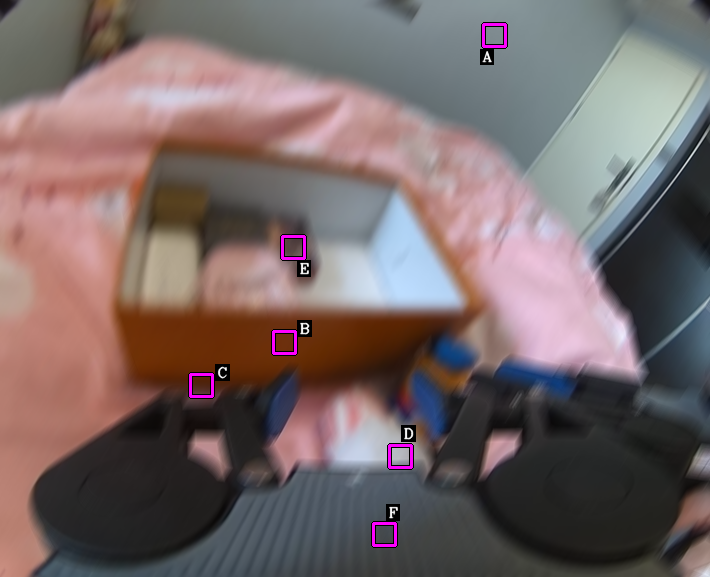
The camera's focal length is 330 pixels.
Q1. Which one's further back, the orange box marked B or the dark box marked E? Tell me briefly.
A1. That's the dark box.

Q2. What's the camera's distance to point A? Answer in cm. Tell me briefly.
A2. That's 152.0cm.

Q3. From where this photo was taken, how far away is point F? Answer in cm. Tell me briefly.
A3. About 4.5cm from the camera.

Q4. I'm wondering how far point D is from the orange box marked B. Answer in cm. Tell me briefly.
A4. It's about 12.2cm.

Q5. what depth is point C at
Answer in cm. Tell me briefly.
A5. Around 24.1cm.

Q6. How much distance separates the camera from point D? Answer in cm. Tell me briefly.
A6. Around 23.1cm.

